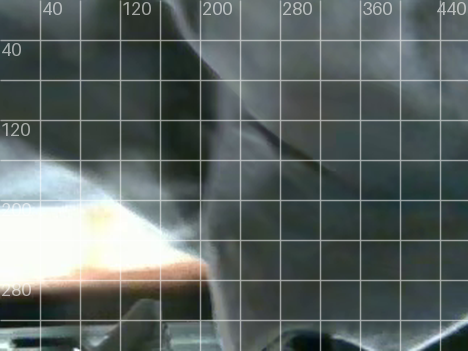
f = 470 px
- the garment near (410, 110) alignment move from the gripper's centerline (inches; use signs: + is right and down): (2, -1)
